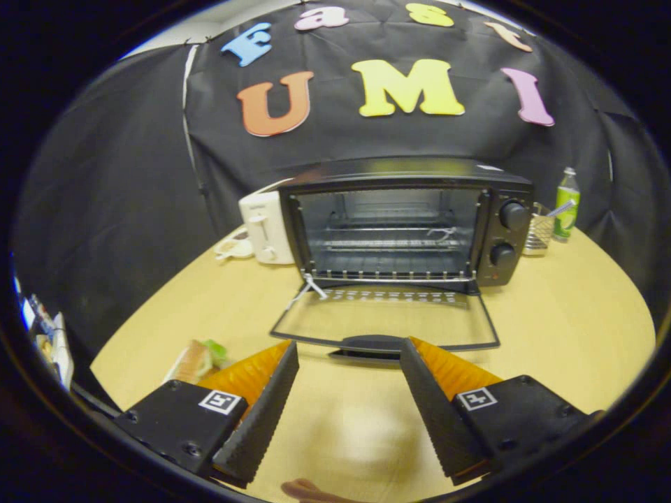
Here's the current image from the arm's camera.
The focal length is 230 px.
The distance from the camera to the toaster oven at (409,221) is 48.1 centimetres.
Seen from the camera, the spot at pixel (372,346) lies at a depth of 21.4 centimetres.
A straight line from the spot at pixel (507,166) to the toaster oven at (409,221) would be 47.1 centimetres long.
